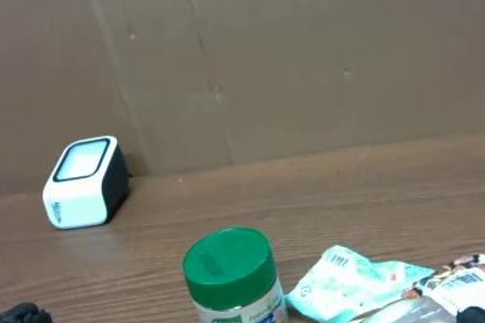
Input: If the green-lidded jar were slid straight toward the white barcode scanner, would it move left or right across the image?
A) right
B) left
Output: B) left
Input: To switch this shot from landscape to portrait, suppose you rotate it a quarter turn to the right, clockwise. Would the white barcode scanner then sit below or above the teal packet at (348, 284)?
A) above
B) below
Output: A) above
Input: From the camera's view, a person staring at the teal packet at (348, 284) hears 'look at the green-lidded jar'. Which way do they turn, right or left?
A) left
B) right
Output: A) left
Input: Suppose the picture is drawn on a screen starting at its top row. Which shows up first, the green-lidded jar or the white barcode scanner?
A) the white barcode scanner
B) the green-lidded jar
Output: A) the white barcode scanner
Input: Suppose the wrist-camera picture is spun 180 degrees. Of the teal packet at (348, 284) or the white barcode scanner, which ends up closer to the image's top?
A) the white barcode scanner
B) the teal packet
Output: B) the teal packet
